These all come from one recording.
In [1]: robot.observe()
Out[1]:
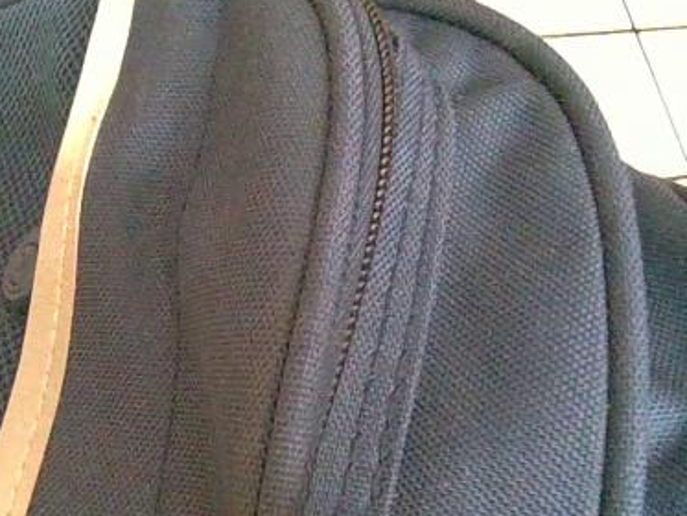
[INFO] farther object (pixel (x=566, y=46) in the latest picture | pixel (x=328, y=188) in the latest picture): pixel (x=566, y=46) in the latest picture
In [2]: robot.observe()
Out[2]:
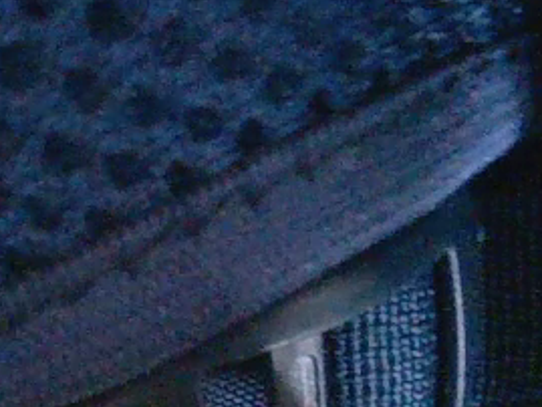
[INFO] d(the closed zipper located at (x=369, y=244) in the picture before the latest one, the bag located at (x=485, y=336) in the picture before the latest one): 0.026 metres
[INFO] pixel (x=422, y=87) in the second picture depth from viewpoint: 0.060 metres
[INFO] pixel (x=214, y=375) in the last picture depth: 0.060 metres
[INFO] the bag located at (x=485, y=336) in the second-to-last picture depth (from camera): 0.115 metres
